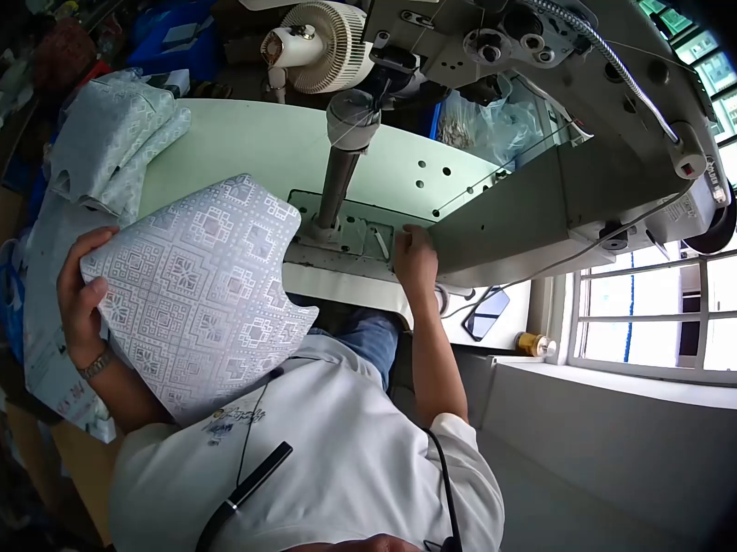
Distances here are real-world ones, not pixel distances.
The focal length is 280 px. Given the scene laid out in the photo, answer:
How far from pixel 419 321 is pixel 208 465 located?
0.38 metres

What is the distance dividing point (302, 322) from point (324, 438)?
185 millimetres

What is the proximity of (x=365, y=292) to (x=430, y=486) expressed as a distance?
1.649 ft

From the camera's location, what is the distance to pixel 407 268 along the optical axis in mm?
502

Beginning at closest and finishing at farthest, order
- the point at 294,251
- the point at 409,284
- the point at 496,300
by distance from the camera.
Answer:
the point at 409,284 → the point at 294,251 → the point at 496,300

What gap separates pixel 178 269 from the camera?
248 mm

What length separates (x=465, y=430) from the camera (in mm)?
371

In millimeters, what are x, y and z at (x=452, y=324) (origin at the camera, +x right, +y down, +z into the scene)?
(221, 127, 717)

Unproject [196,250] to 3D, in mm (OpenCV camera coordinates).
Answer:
(-180, -28, 258)

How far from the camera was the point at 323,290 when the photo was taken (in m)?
0.66

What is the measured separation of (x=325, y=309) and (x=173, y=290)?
1050 millimetres

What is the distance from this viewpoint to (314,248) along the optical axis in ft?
2.13

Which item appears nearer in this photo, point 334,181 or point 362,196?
point 334,181

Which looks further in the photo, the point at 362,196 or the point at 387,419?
the point at 362,196

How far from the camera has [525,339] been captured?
2.344 ft

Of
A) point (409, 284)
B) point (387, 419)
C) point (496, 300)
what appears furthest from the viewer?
point (496, 300)

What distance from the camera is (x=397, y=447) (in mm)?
259

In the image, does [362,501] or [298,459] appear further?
[298,459]

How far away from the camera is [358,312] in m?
0.74

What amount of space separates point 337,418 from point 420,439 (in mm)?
103

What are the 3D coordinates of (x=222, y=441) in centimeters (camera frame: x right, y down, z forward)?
(-14.3, 16.4, 21.9)

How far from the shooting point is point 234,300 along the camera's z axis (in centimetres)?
29.8

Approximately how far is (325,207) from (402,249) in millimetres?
158
